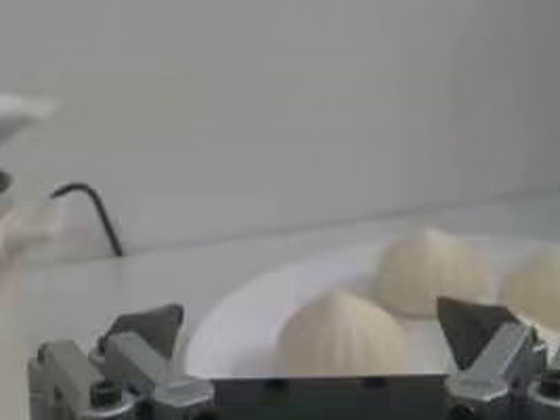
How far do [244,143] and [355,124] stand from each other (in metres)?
0.118

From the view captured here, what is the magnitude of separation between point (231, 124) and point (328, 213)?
14.0 centimetres

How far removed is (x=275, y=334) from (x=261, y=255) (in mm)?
208

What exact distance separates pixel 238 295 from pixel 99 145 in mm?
266

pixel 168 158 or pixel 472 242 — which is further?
pixel 168 158

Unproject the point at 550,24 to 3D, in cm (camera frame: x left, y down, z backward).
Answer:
(-28.8, -19.7, -71.6)

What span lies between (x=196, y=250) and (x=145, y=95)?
0.166 meters

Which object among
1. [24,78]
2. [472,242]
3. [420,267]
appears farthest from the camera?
[24,78]

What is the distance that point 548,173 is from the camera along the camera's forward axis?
75.7 centimetres

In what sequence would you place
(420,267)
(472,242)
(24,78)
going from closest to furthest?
1. (420,267)
2. (472,242)
3. (24,78)

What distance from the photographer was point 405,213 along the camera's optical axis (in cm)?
75.2

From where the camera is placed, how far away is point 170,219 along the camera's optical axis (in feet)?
2.389

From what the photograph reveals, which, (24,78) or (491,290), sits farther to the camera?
(24,78)

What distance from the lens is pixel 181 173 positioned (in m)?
0.718

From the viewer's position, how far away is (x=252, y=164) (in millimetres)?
722

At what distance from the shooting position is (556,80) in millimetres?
732

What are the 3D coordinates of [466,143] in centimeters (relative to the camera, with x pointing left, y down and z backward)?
(-20.2, -7.2, -73.9)

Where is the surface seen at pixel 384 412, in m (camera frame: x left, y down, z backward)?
(-0.023, 0.044, -0.154)

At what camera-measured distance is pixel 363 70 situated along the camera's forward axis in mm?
710

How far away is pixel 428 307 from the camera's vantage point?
1.632 feet

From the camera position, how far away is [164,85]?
27.36 inches
